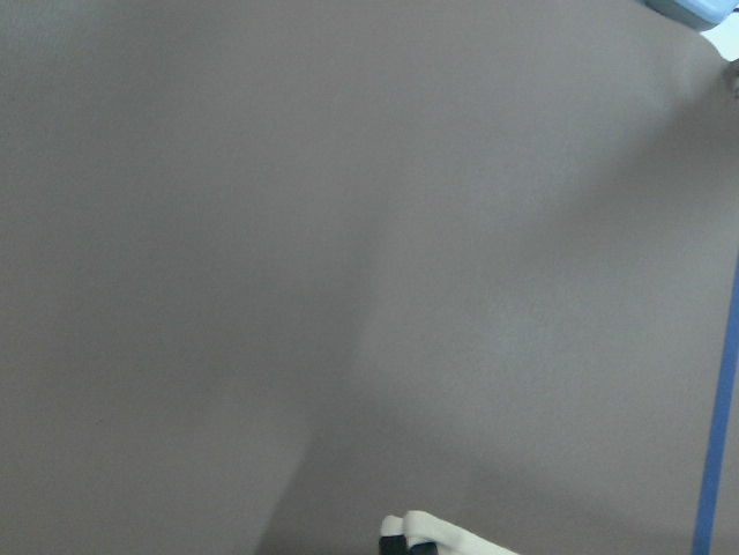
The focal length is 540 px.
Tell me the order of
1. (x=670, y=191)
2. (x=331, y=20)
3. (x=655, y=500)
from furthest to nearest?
(x=670, y=191) → (x=331, y=20) → (x=655, y=500)

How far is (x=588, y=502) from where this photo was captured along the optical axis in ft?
0.786

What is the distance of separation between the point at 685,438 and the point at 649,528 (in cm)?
4.9

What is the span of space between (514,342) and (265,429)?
0.120 m

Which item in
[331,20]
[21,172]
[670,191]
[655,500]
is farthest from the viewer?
[670,191]

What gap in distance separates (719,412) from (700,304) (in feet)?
0.185

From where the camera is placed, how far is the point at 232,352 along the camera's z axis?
0.217m

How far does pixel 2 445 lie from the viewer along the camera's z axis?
0.615 feet

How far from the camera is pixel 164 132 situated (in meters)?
0.233

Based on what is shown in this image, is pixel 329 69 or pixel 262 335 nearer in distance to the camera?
pixel 262 335

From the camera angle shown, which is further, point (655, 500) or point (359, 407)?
point (655, 500)

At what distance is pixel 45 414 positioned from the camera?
0.635 feet

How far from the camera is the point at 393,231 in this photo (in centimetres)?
25.1

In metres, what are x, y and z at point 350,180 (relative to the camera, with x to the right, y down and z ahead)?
(-0.009, -0.047, 0.252)

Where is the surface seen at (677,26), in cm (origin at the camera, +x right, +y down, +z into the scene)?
(19.6, -16.2, 34.1)

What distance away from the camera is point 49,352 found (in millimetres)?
199

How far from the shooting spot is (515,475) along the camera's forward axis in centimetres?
23.4

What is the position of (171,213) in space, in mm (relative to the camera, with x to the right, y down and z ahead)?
(-83, -28, 225)

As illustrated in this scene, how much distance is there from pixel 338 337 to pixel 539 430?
10.1cm

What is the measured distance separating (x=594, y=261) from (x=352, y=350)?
138mm

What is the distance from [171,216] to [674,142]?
11.12 inches

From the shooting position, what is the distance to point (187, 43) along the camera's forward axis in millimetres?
248
